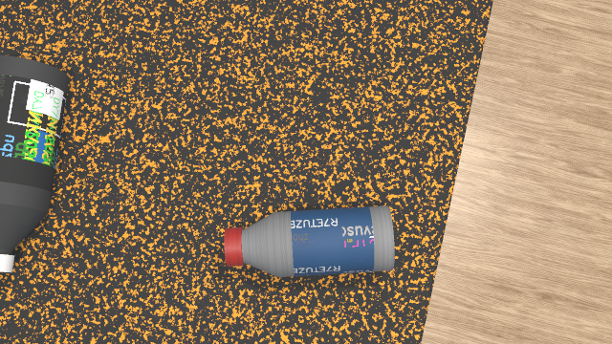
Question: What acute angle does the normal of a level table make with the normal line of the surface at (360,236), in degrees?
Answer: 1

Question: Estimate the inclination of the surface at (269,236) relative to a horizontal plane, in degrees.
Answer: 28

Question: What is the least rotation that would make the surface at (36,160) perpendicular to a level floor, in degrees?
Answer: 31

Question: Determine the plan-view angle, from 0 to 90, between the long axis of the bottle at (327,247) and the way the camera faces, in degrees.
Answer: 88

